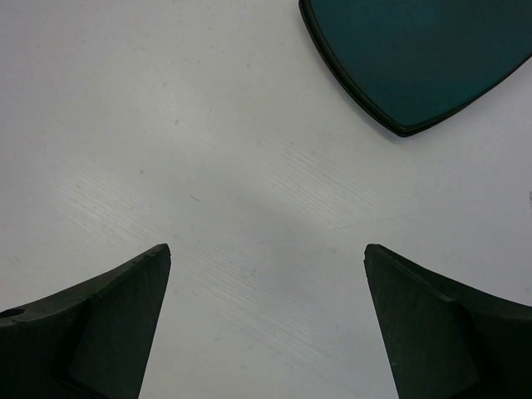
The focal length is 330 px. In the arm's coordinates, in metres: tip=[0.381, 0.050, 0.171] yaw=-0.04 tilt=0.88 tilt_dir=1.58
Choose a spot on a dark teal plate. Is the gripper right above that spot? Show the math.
Dark teal plate: at (416, 58)
Where the gripper would land: (277, 231)
Gap right in the picture ≈ 0.132 m
Gap up in the picture ≈ 0.163 m
Picture right, in the arm's axes = (cos(yaw), sin(yaw)) = (cos(-0.04), sin(-0.04)) = (0.999, -0.040)
Picture up, in the arm's axes = (-sin(yaw), cos(yaw)) = (0.040, 0.999)
Move = gap right × picture right + gap up × picture up = 0.132 × (0.999, -0.040) + 0.163 × (0.040, 0.999) = (0.138, 0.158) m
New position = tip + move = (0.381, 0.050) + (0.138, 0.158) = (0.519, 0.208) m
Distance to move = √(0.138² + 0.158²) = 0.210 m
Lined up (within 0.02 m)? 0.210 ≥ 0.02, so no
